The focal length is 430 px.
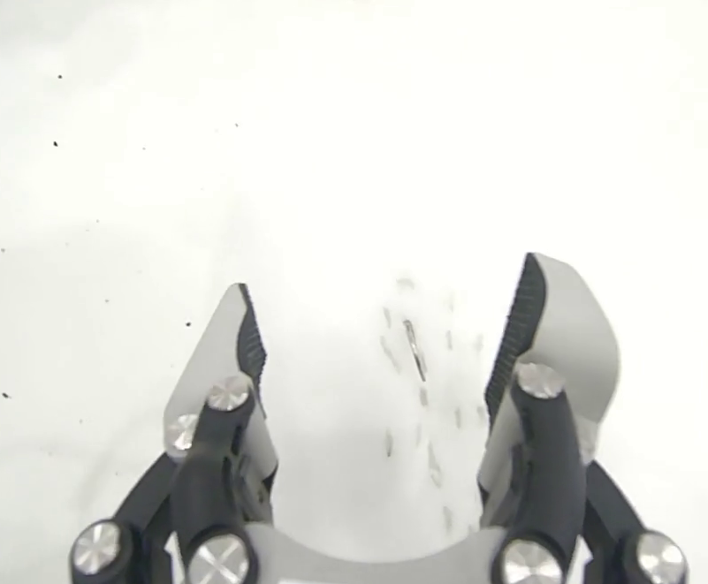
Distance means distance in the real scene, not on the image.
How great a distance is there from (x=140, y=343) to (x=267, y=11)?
207 mm

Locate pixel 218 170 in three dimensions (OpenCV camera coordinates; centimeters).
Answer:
(-6.8, -6.4, 21.6)

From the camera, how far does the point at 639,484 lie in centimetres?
15.7

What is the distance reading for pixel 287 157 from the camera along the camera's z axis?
21.4cm

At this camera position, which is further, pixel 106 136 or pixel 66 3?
pixel 66 3

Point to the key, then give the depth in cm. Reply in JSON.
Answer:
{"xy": [415, 350], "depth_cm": 17.9}

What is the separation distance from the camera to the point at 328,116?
0.220 metres

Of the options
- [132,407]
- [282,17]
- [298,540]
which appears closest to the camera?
[298,540]

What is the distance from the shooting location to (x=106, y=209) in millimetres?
217

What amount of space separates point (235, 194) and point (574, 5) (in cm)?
22.1

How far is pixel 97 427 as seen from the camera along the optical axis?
184 millimetres

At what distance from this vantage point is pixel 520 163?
0.661ft

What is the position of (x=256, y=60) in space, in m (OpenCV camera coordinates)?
(-0.054, -0.133, 0.236)

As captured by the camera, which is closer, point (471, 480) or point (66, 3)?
point (471, 480)

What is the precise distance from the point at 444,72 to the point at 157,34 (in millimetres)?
177

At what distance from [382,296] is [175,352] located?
0.097 metres

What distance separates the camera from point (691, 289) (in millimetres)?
177

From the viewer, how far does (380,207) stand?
20.0cm
